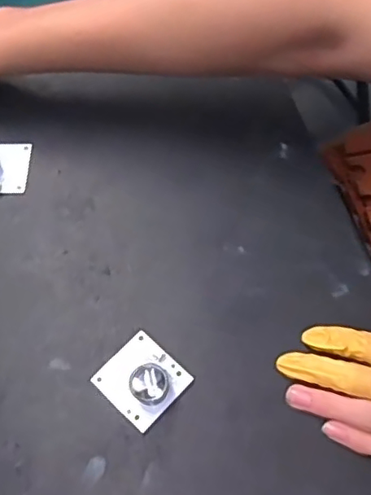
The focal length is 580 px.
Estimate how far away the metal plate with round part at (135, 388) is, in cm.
35.3
